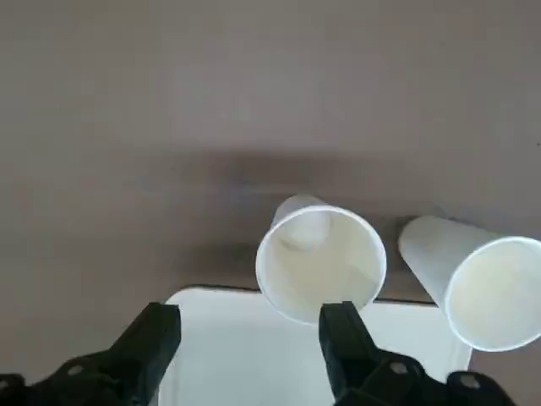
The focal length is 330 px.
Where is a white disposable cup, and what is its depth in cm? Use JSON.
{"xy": [479, 274], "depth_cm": 26.6}
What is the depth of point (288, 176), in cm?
29.3
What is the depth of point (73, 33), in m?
0.26
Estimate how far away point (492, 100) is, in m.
0.28
